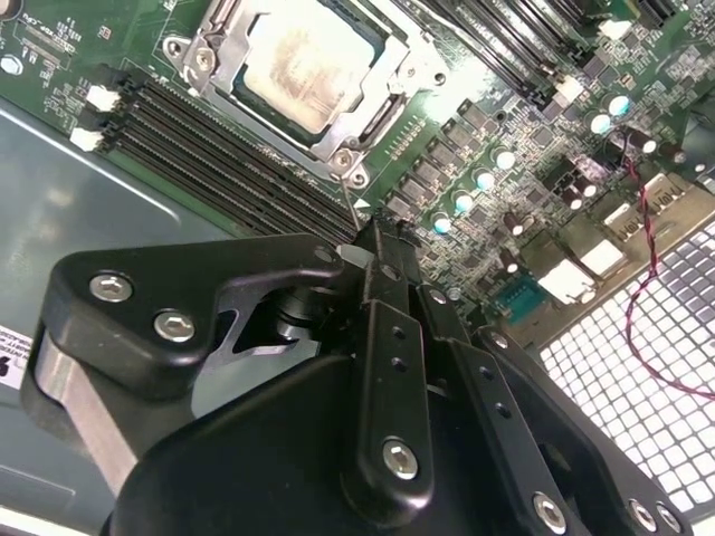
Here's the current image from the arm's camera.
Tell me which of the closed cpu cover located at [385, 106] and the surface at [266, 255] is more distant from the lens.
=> closed cpu cover located at [385, 106]
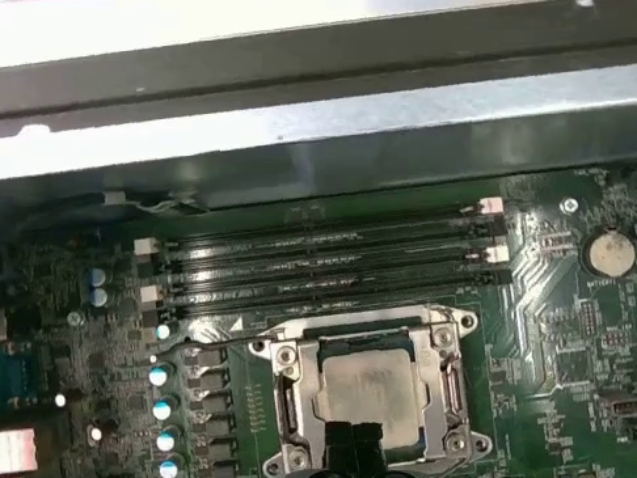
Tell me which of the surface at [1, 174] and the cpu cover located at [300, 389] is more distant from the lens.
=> cpu cover located at [300, 389]
